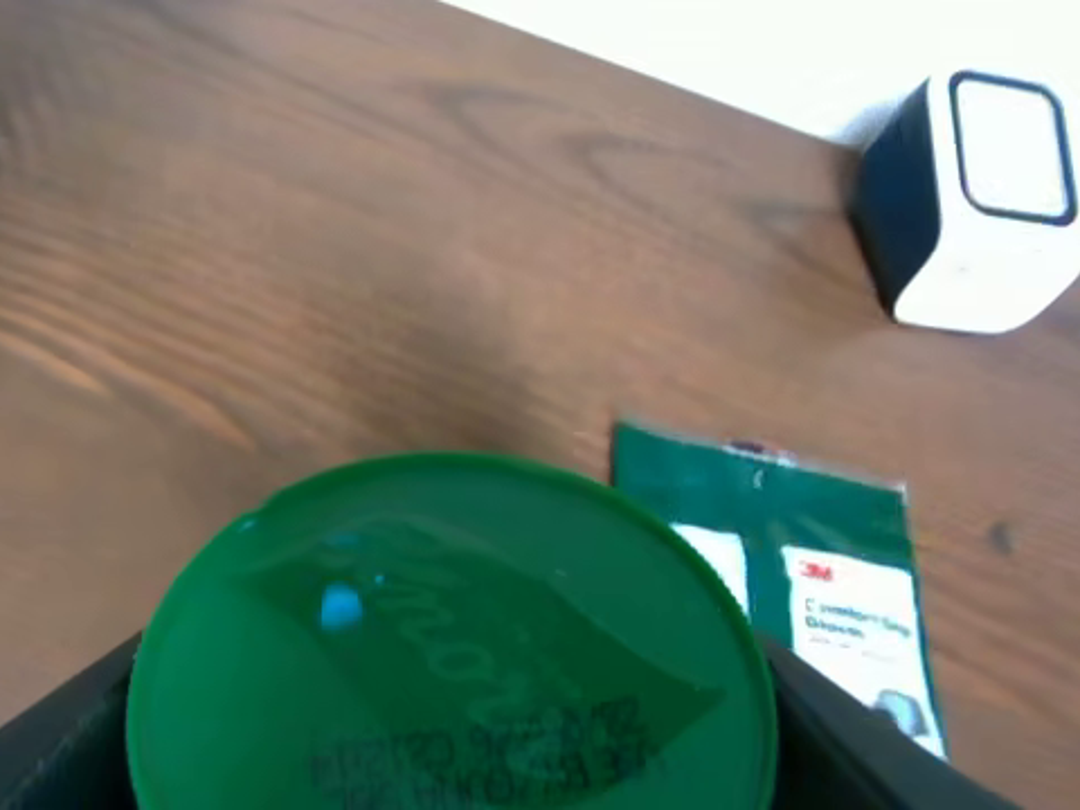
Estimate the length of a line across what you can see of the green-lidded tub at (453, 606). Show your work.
Real size ≈ 6.3 cm
Opposite edges: (147, 631), (752, 631)
Size in pixels = 752 - 147 = 605 px
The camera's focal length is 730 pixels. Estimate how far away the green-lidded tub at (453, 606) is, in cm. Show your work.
Depth = focal length × real size / size in pixels = 730 × 6.3 / 605 = 7.6 cm
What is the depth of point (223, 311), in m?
0.32
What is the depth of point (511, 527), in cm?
8.5
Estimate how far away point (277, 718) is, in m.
0.07
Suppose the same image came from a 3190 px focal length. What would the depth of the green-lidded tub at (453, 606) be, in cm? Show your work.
Depth = focal length × real size / size in pixels = 3190 × 6.3 / 605 = 33.2 cm
